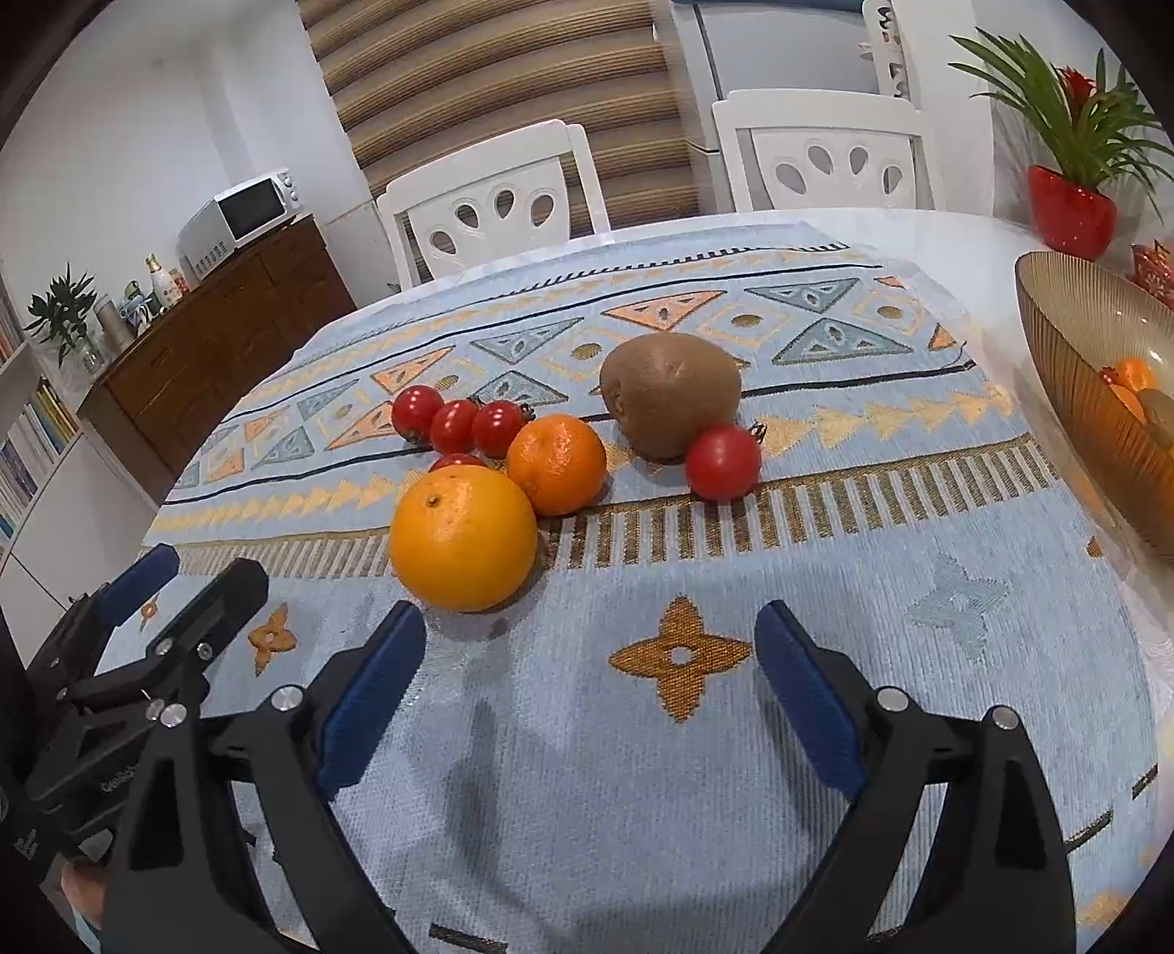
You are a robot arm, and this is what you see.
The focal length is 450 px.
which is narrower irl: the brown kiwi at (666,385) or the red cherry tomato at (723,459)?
The red cherry tomato.
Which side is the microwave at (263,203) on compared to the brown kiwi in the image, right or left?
Left.
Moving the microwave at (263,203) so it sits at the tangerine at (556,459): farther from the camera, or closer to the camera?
Closer.
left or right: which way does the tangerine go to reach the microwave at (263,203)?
Left.
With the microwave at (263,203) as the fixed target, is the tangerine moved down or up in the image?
Up.
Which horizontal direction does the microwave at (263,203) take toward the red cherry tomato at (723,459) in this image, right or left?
Right.
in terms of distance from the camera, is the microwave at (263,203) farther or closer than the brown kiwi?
Farther.
